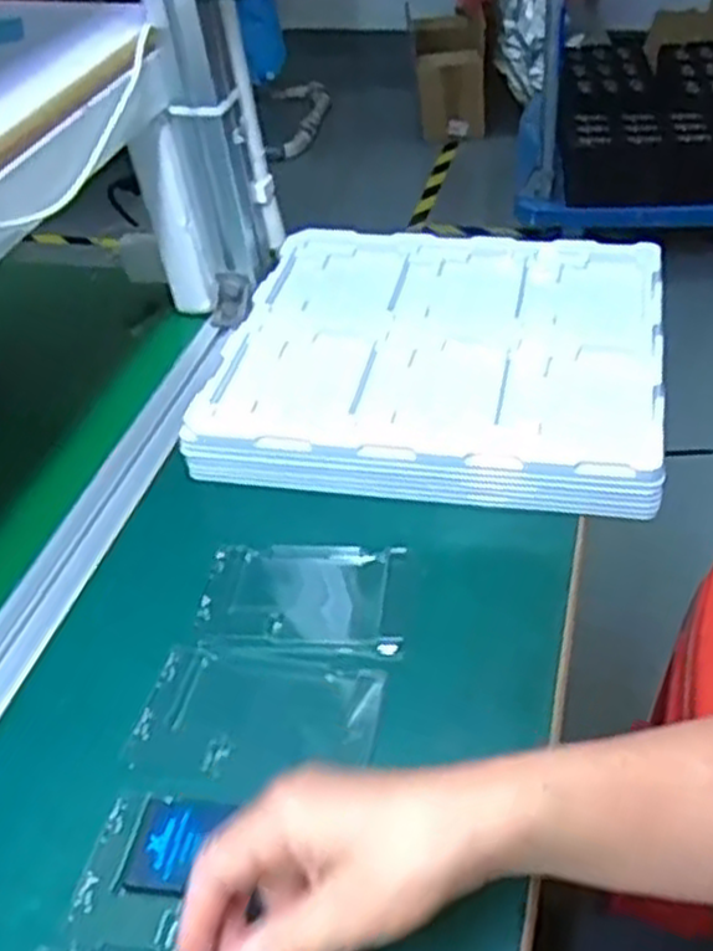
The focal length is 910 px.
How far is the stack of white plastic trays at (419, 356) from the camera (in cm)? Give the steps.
Opposite edges: (184, 414), (664, 438)
Actual size ≈ 36.5 cm
Size in the image = √((664 - 184)² + (438 - 414)²) = 481 px
Depth = focal length · actual size / size in the image = 910 · 36.5 / 481 = 69.1 cm
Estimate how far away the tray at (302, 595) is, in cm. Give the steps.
Opposite edges: (201, 595), (409, 604)
Actual size ≈ 12.6 cm
Size in the image = √((409 - 201)² + (604 - 595)²) = 208 px
Depth = focal length · actual size / size in the image = 910 · 12.6 / 208 = 55.1 cm
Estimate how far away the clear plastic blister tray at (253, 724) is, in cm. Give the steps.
Opposite edges: (141, 712), (373, 748)
Actual size ≈ 12.6 cm
Size in the image = √((373 - 141)² + (748 - 712)²) = 235 px
Depth = focal length · actual size / size in the image = 910 · 12.6 / 235 = 48.8 cm
